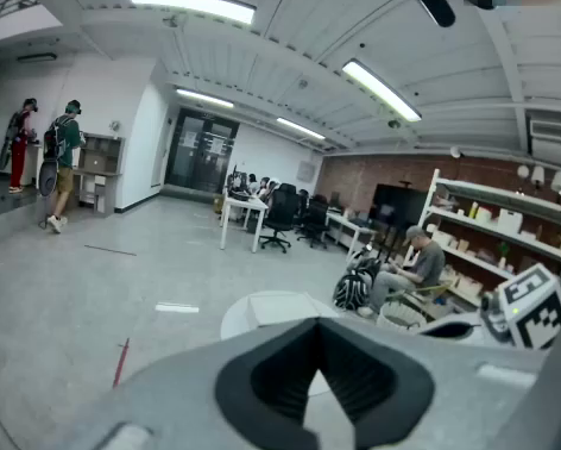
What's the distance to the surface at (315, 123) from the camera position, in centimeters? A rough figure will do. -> approx. 415 centimeters
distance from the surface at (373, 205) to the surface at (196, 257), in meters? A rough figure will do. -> approx. 3.50 meters
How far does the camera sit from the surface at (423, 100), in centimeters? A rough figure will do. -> approx. 180 centimeters
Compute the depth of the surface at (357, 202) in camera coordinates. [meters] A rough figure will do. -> approx. 4.26 meters
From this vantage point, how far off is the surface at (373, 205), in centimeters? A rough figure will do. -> approx. 356 centimeters
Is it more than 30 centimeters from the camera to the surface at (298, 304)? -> yep
